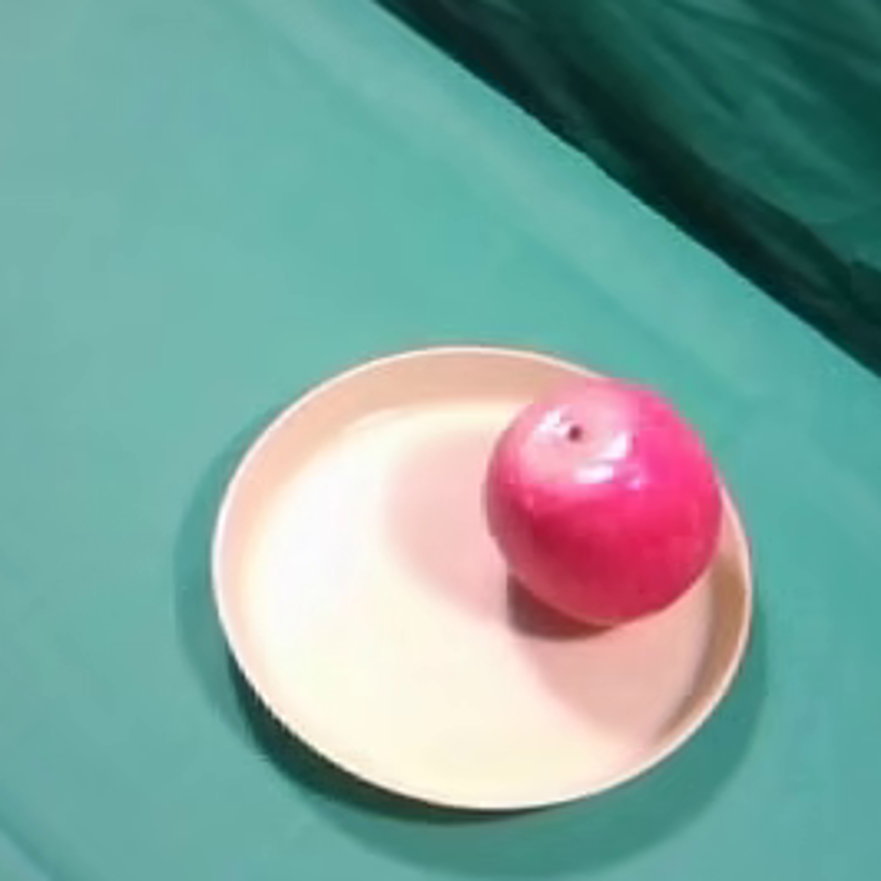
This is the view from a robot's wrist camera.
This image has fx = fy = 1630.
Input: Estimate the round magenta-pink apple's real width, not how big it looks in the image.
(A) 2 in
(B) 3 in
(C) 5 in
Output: B
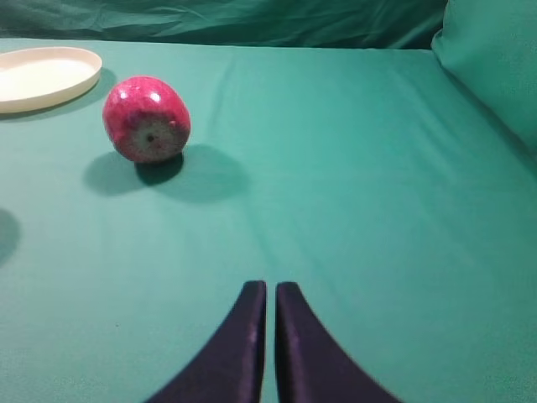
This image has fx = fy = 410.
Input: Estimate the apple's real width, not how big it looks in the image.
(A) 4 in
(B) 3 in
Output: B
